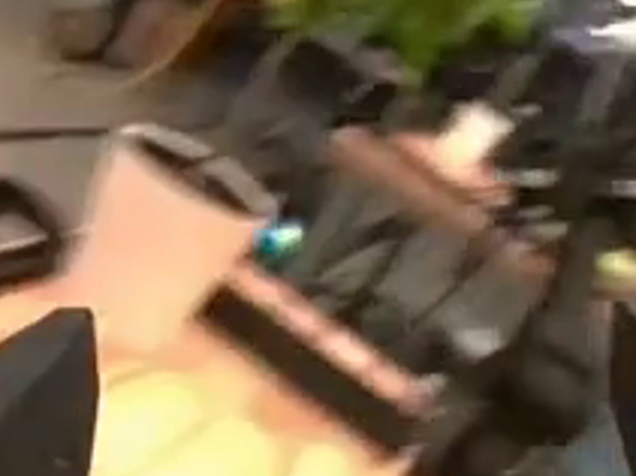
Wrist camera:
Prompt: Say whether the point at [22, 128] sits closer to the lens than the point at [459, 173] does. (yes/no)
Response: No.

Prompt: need distance the point at [459, 173] to the point at [381, 471]
Answer in centimetres.
Response: That's roughly 160.4 cm.

Prompt: what is distance of the point at [170, 209] to the camera
Answer in centimetres.
Response: Roughly 68.4 cm from the viewpoint.

Prompt: I'd like the distance from the camera to the point at [381, 471]. Answer in centimetres.
Response: 80.5 cm, roughly.

Prompt: Estimate the distance from the camera to the point at [152, 164]. Answer in centimetres.
Response: Roughly 73.3 cm from the viewpoint.

Prompt: The point at [441, 1] or the point at [4, 158]: which one is farther away from the camera?
Response: the point at [4, 158]

Prompt: Please determine how far apart the point at [441, 1] and the point at [170, 209] are. Answer in centimetres.
Response: About 23.5 cm apart.

